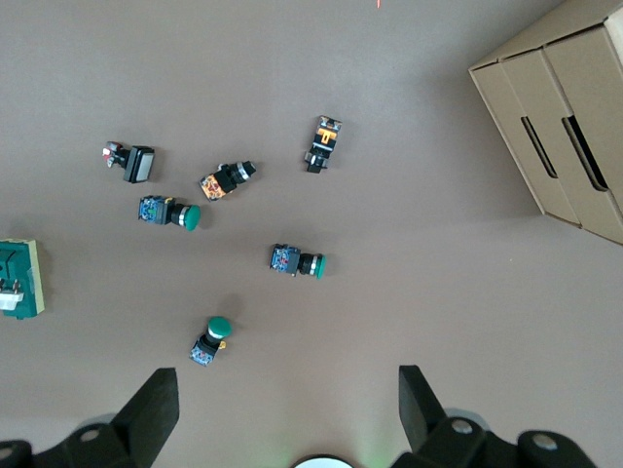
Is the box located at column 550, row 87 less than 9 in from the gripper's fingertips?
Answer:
No
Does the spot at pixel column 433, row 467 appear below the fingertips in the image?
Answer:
Yes
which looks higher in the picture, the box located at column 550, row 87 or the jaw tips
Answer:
The box located at column 550, row 87
